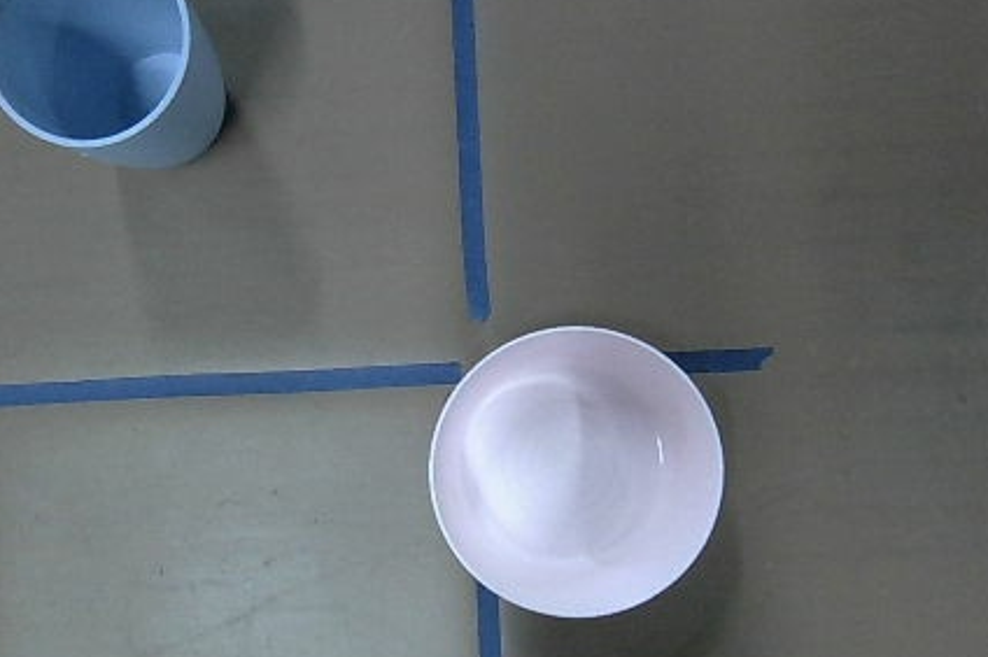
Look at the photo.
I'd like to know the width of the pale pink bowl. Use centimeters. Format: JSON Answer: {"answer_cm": 12.1}
